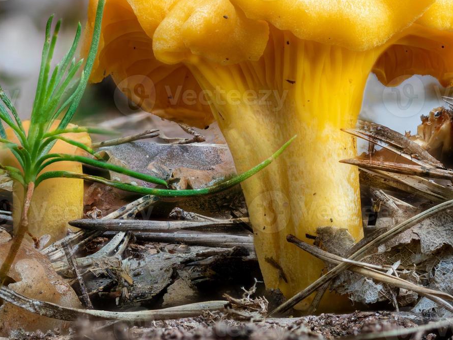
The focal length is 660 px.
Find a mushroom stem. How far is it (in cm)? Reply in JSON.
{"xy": [309, 161], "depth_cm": 7.7}
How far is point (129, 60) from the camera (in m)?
0.092
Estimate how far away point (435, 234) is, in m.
0.069
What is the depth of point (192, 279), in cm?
8.3
